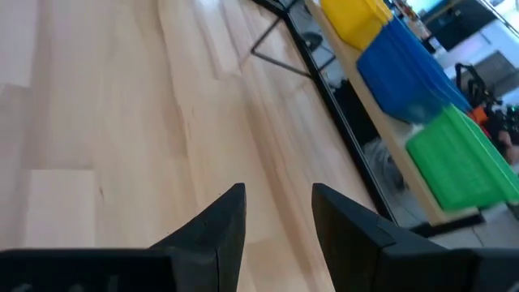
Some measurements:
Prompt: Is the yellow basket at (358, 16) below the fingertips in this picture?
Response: no

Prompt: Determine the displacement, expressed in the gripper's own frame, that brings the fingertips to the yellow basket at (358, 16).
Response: 5.0 inches right, 3.9 inches up, 12.3 inches forward

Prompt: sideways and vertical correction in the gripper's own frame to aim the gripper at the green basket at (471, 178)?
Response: 7.8 inches right, 2.5 inches down

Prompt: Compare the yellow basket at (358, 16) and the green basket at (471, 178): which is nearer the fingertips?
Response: the green basket

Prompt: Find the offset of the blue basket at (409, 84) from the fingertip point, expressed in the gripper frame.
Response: 6.5 inches right, 0.7 inches up, 8.5 inches forward

